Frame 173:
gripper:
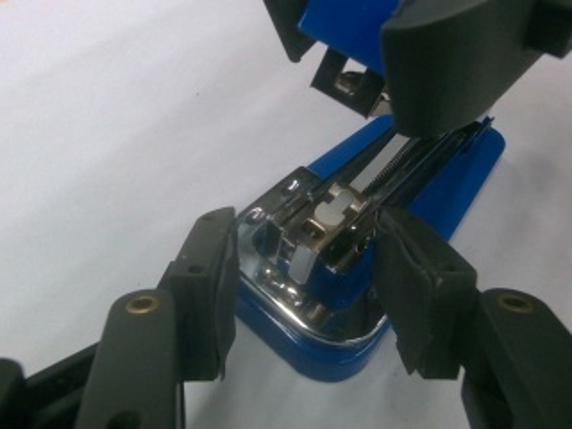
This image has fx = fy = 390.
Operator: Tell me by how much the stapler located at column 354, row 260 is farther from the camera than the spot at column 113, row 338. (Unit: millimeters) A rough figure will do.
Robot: 48mm
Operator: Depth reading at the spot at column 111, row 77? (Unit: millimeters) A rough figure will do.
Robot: 185mm
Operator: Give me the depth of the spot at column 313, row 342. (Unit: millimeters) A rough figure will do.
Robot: 104mm
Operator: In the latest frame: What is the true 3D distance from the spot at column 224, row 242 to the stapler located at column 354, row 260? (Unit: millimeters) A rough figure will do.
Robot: 39mm
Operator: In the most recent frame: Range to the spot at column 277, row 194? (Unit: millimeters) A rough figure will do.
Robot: 122mm
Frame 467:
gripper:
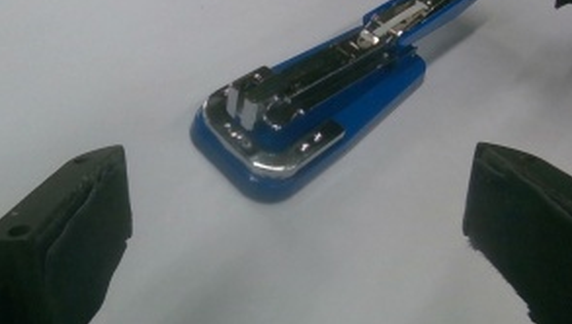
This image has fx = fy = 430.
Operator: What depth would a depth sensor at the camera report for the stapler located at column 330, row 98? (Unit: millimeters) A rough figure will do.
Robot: 195mm
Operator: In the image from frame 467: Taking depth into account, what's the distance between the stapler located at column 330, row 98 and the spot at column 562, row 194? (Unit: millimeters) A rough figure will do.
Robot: 129mm
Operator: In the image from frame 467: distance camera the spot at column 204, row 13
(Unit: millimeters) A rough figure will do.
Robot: 251mm
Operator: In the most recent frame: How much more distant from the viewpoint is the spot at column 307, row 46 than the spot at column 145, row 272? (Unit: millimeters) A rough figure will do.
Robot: 95mm
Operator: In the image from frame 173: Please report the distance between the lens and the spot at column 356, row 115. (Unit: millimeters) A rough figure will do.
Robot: 188mm
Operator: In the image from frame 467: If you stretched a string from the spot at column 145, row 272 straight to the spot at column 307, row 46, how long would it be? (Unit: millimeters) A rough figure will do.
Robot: 158mm
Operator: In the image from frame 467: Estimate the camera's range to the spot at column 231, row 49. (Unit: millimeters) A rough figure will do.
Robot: 235mm
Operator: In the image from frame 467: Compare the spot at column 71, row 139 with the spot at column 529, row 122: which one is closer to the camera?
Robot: the spot at column 71, row 139
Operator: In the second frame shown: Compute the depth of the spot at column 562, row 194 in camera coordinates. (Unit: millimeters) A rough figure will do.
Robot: 74mm
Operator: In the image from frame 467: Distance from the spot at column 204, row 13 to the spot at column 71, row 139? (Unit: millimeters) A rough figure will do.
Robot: 116mm
